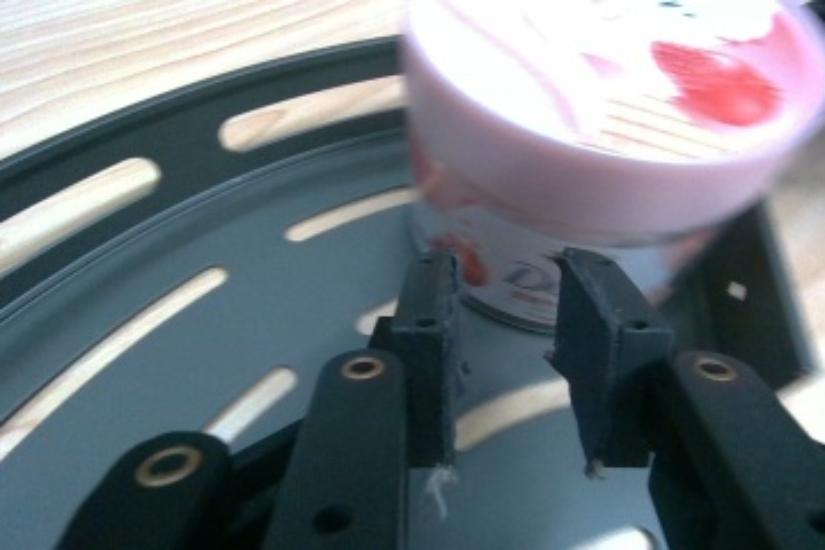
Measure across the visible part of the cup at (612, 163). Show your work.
Physical size ≈ 8.2 cm
Edges: (413, 163), (787, 163)
Size in pixels = 787 - 413 = 374 px
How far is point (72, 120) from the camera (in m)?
0.18
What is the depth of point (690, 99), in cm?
9.7
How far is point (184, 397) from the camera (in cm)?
12.8
